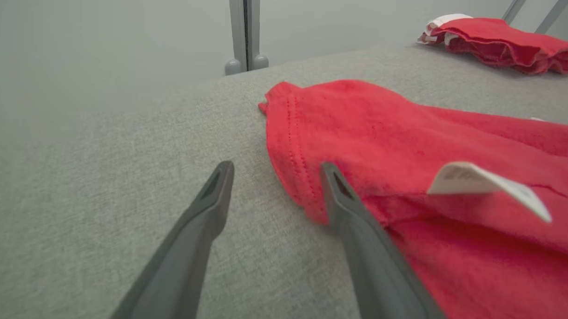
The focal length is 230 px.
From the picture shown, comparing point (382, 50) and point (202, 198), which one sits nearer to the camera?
point (202, 198)

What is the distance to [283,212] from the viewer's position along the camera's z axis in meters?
0.120

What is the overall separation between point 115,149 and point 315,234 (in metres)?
0.138

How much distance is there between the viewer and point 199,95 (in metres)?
0.197

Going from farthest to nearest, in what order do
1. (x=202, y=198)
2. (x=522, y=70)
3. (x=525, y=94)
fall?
(x=522, y=70)
(x=525, y=94)
(x=202, y=198)

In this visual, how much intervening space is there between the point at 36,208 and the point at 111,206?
0.042 metres

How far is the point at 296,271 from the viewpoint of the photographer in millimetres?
102

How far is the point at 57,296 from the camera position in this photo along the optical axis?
0.090 m

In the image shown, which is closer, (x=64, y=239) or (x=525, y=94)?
(x=64, y=239)

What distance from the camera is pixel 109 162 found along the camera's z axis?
140mm

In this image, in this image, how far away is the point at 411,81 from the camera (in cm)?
22.6

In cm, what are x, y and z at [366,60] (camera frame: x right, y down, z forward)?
(9.6, -11.6, 26.2)

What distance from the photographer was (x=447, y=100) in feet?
0.672

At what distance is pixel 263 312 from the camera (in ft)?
0.299

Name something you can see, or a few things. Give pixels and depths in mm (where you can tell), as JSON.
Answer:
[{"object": "grey post", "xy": [245, 32]}, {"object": "red hem", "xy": [288, 145], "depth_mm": 122}]

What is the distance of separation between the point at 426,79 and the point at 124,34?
479mm

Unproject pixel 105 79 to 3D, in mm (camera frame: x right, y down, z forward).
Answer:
(-344, -155, 427)

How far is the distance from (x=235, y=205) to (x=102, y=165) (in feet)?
0.300
